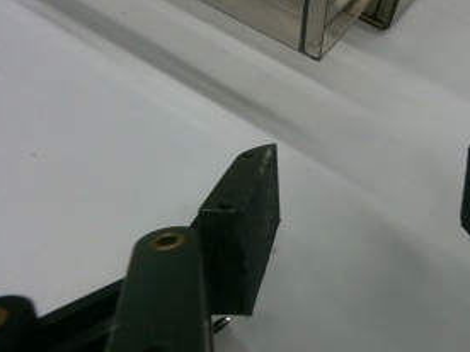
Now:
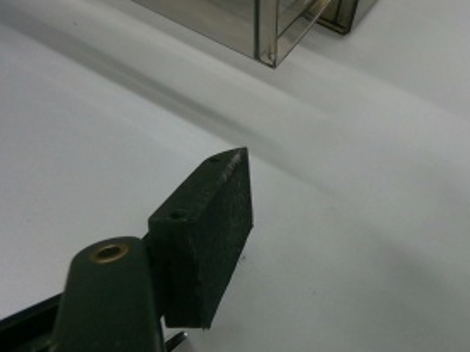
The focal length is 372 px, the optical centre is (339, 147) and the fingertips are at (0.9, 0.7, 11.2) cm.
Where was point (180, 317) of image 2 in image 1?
[225, 304]
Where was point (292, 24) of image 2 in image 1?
[335, 18]
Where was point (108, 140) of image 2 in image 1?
[153, 126]
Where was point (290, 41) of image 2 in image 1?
[332, 35]
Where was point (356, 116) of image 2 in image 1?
[394, 112]
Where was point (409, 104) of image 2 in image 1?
[446, 101]
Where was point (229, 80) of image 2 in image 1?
[269, 72]
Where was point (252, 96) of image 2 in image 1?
[292, 88]
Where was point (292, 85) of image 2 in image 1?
[330, 79]
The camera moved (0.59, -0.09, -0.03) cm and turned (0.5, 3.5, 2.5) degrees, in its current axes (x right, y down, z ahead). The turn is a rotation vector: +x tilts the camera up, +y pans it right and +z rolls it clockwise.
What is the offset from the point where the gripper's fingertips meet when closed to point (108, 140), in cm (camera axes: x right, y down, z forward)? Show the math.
In image 1: (153, 126)
Lens distortion: small, but the shift is too small to rely on once the turn is undone
Estimated depth ≈ 12.9 cm
Right of the camera = (x − centre x) × depth ÷ focal length = (108 − 339) × 12.9 ÷ 372 = -8.0 cm
Down from the camera = (y − centre y) × depth ÷ focal length = (140 − 147) × 12.9 ÷ 372 = -0.2 cm
From the fingertips = (right, down, depth) − fingertips = (-8.0, -0.2, 12.9) − (0.9, 0.7, 11.2) = (-8.9, -0.9, 1.7) cm
If I closed now, would that point be between the fingertips? no
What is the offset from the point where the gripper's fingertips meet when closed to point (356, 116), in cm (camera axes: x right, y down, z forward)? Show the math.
In image 1: (394, 112)
Lens distortion: small
Without the rotation = (394, 112) rotated by (-0.5, -3.5, -2.5) degrees = (369, 114)
Parallax in x = 369 − 356 = 13 px
Pixels from centre = 369 − 339 = 30 px
Depth = (focal length × move right − pixels from centre × move ahead) ÷ parallax = (372 × 0.59 − 30 × (-0.03)) ÷ 13 = (219.48 − (-0.9)) ÷ 13 = 220.38 ÷ 13 = 17.0 cm
Right of the camera = (x − centre x) × depth ÷ focal length = (356 − 339) × 17.0 ÷ 372 = 0.8 cm
Down from the camera = (y − centre y) × depth ÷ focal length = (116 − 147) × 17.0 ÷ 372 = -1.4 cm
From the fingertips = (right, down, depth) − fingertips = (0.8, -1.4, 17.0) − (0.9, 0.7, 11.2) = (-0.1, -2.1, 5.8) cm
If I closed now, would that point be between the fingertips? no
